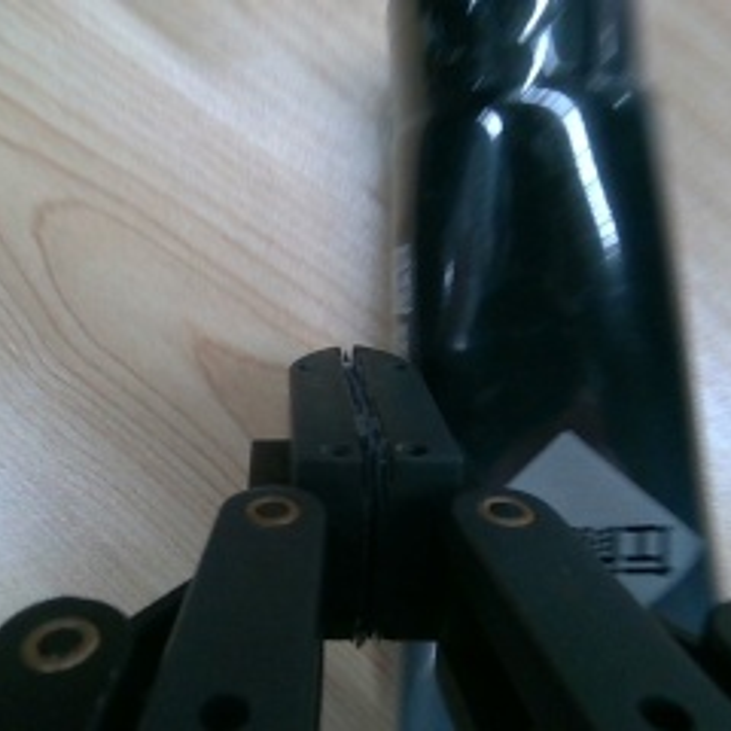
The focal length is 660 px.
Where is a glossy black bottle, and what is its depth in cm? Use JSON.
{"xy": [537, 278], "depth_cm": 9.8}
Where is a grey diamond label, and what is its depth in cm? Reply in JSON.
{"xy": [644, 543], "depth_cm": 9.0}
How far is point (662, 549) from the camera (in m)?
0.089
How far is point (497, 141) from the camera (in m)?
0.098
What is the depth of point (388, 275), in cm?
12.8
